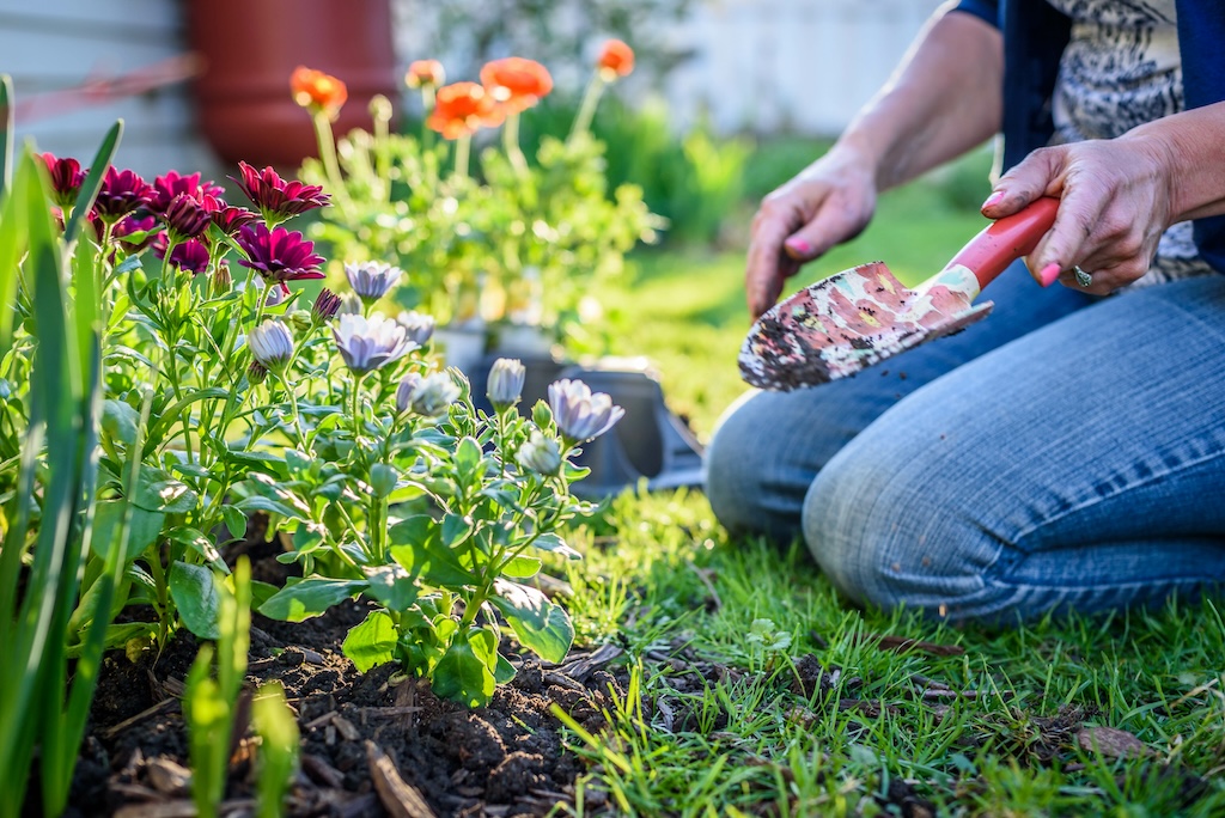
Let me know the depth of the trowel.
1087 mm from the camera.
From the camera's point of view, is the surface at (266, 341) or the surface at (928, 557) farther away?
The surface at (928, 557).
I'm wondering how far the surface at (266, 341) is from the trowel at (882, 310).
Best guess: 398 mm.
Where along the depth axis is the surface at (872, 327), counting from the camera?
That's 1076 mm.
Under 2000 mm from the camera, the surface at (1183, 147)? Yes or no?
yes
So how far is the surface at (1183, 147) from the surface at (872, 327)?
230 mm or so.
